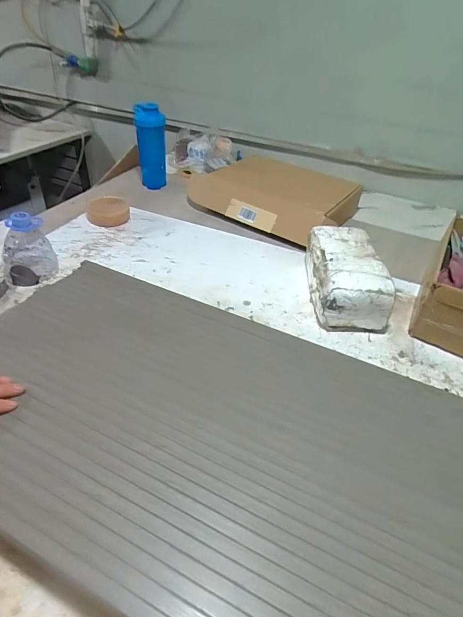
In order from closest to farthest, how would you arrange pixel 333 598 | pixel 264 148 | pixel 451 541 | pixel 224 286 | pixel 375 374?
pixel 333 598 → pixel 451 541 → pixel 375 374 → pixel 224 286 → pixel 264 148

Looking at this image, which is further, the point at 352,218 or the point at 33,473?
the point at 352,218

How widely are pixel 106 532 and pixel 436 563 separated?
31.1 centimetres

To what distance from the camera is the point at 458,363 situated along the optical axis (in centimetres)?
65.4

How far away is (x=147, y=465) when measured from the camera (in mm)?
409

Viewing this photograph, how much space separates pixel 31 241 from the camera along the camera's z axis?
0.771m

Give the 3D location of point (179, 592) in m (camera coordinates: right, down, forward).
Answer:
(-0.045, 0.243, 0.320)

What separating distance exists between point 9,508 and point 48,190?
2.128 m

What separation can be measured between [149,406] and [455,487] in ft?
1.179

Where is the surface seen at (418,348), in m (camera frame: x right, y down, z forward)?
(0.338, 0.073, 0.679)

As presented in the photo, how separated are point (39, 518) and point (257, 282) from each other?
56.7 cm

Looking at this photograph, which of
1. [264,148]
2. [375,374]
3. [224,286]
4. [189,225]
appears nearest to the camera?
[375,374]

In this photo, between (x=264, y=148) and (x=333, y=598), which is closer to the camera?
(x=333, y=598)

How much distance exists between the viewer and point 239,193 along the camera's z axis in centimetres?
106.9

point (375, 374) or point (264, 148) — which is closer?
point (375, 374)

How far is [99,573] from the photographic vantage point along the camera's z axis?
1.066ft

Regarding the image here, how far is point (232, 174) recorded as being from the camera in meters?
1.140

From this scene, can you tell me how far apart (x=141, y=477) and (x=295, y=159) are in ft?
3.915

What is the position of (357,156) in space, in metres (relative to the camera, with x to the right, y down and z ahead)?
(0.391, -0.471, 1.160)

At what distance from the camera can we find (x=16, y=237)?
29.73 inches

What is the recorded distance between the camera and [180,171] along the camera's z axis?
1.333 metres

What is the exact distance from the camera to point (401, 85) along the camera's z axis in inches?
46.26

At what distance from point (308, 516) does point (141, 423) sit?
21.1 centimetres
